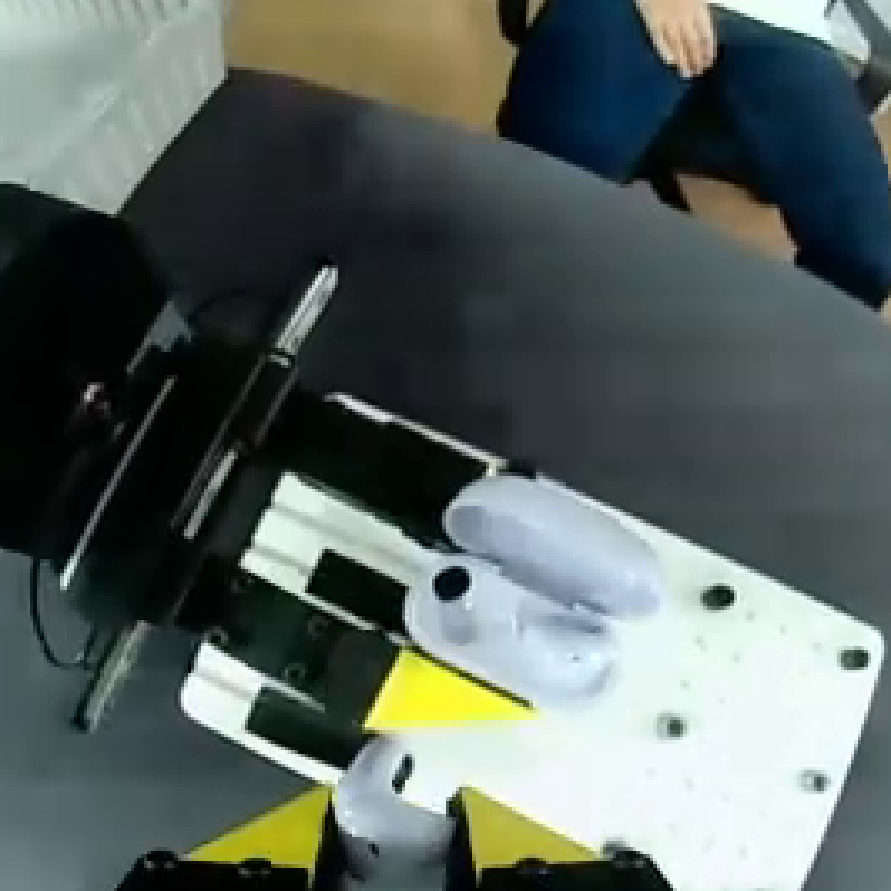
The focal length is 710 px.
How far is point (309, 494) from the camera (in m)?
0.310
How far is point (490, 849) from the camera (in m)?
0.094
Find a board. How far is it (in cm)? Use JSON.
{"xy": [728, 735], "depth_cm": 28.7}
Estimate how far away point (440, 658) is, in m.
0.154
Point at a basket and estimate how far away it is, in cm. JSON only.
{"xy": [28, 65], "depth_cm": 39.0}
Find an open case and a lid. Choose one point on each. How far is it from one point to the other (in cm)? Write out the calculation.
Open case: pixel (510, 641), depth ≈ 14.7 cm
Lid: pixel (551, 551), depth ≈ 14.0 cm
Difference in the image plane ≈ 2.0 cm
Depth difference = 14.7 − 14.0 = 0.7 cm
Straight-line distance = √(difference in the image plane² + depth difference²) = √(2.0² + 0.7²) = 2.1 cm
